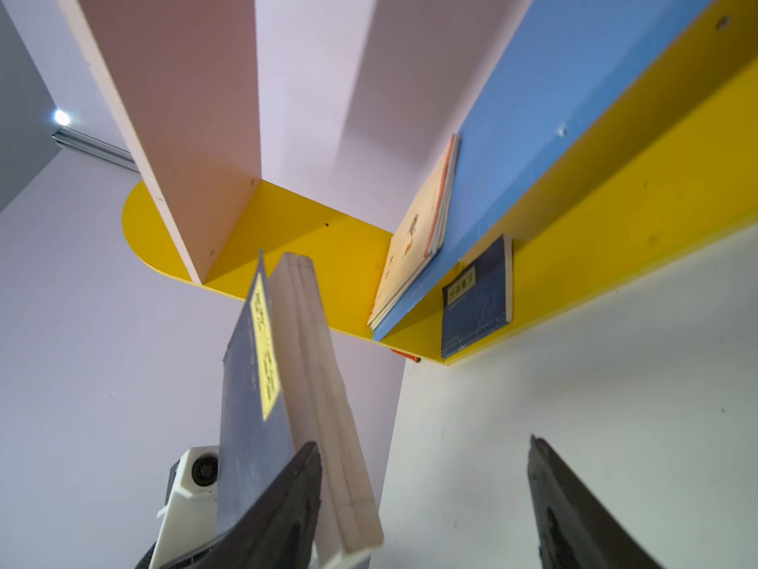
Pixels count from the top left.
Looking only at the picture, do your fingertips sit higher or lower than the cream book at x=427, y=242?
Lower
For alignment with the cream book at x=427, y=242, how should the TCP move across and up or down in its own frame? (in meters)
Right by 0.005 meters; down by 0.027 meters
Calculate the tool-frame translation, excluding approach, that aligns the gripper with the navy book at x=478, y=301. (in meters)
Right by 0.084 meters; down by 0.156 meters
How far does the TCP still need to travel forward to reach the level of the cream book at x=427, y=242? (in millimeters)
243 millimeters
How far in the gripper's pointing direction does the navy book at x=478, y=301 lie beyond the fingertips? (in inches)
13.9 inches
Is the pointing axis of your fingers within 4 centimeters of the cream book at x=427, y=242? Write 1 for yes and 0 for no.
1
